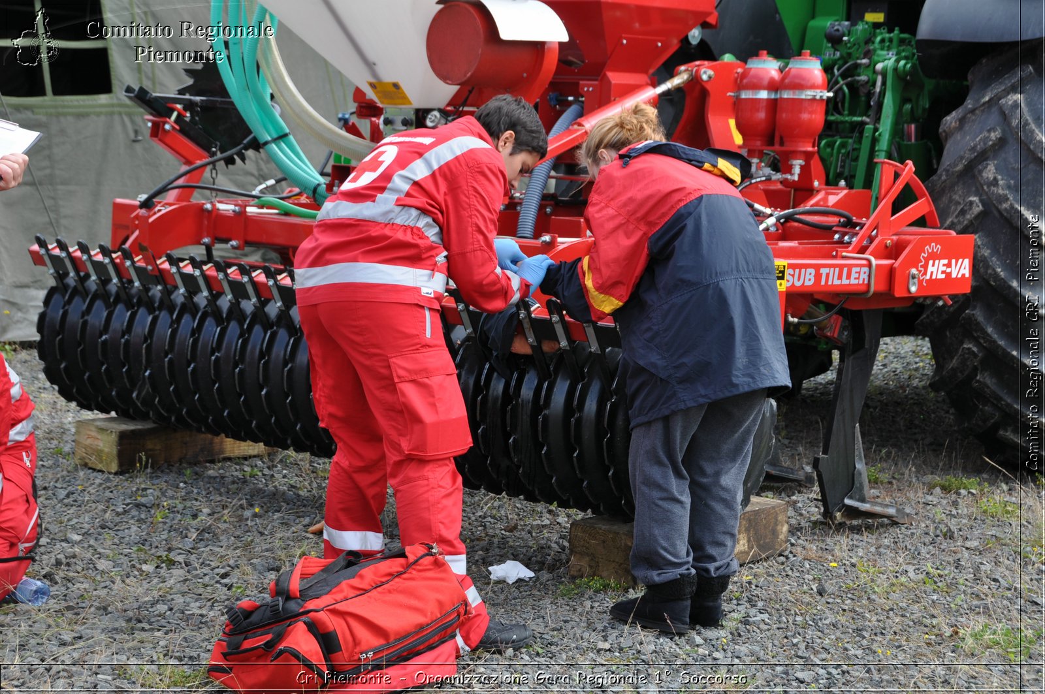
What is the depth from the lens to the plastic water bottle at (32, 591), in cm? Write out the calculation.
Edges: (15, 587), (49, 597)
True size across the line of sight ≈ 10.3 cm
Size in the image = sqrt((49 - 15)^2 + (597 - 587)^2) = 35 px
Focal length ≈ 1140 px
Depth = focal length * true size / size in the image = 1140 * 10.3 / 35 = 335.5 cm
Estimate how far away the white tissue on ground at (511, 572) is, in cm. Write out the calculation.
Edges: (491, 580), (530, 570)
True size across the line of sight ≈ 12.4 cm
Size in the image = sqrt((530 - 491)^2 + (580 - 570)^2) = 40 px
Depth = focal length * true size / size in the image = 1140 * 12.4 / 40 = 353.4 cm
